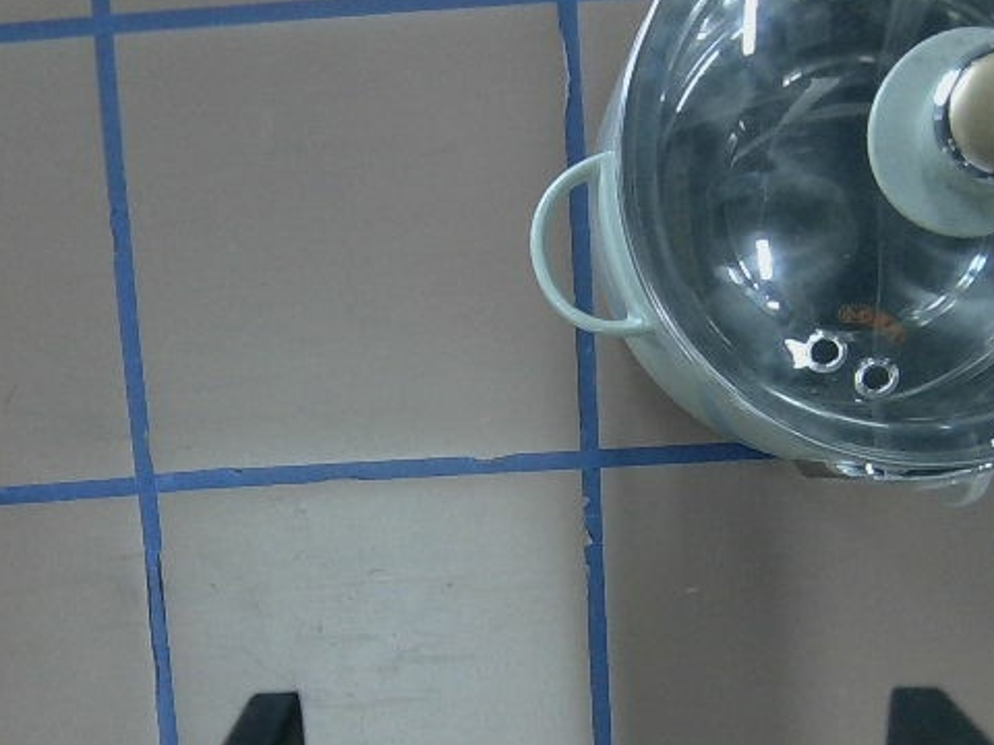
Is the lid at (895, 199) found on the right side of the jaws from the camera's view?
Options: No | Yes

Yes

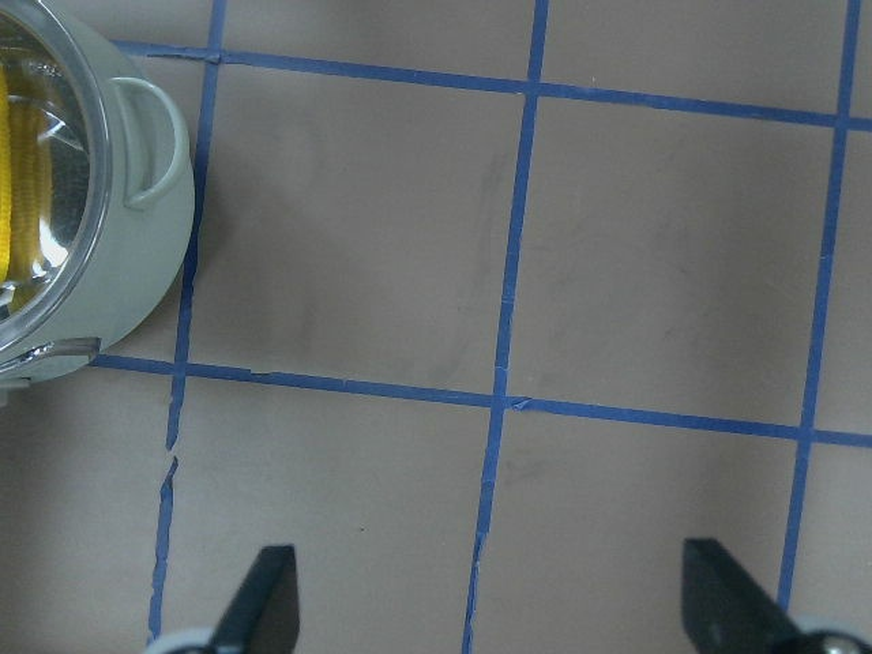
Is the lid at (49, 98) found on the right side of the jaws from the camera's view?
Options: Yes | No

No

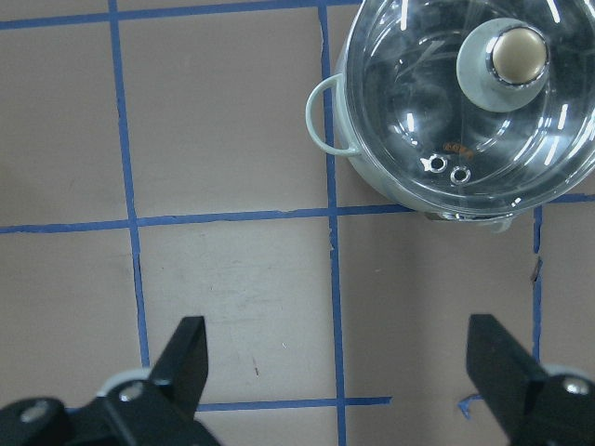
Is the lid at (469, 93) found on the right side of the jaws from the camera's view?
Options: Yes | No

Yes

